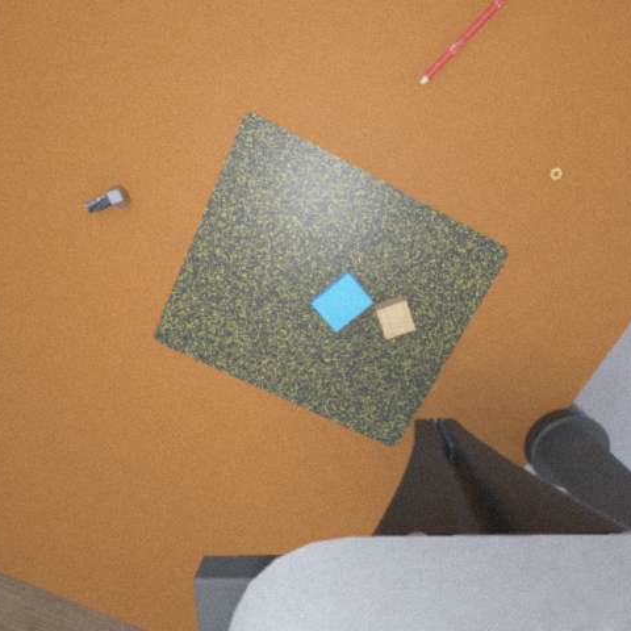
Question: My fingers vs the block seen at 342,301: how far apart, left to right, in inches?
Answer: Left by 1.4 inches.

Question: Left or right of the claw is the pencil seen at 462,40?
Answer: Right.

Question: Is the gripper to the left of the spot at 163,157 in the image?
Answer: Nope.

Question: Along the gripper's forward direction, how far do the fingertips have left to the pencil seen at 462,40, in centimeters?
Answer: 30.7 centimeters.

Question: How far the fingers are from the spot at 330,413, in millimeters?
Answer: 357 millimeters.

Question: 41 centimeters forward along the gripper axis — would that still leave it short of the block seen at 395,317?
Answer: Nope.

